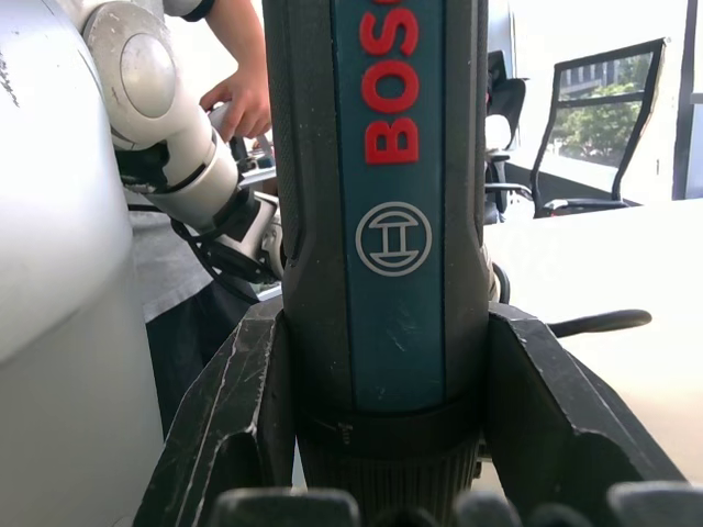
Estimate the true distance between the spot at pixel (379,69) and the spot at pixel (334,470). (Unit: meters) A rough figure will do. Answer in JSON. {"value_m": 0.07}
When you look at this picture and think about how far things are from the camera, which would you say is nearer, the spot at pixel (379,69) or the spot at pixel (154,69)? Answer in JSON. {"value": "spot at pixel (379,69)"}
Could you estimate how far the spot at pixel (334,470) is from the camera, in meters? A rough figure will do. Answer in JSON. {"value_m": 0.08}
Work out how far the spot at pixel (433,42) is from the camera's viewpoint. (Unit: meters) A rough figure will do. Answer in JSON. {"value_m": 0.06}
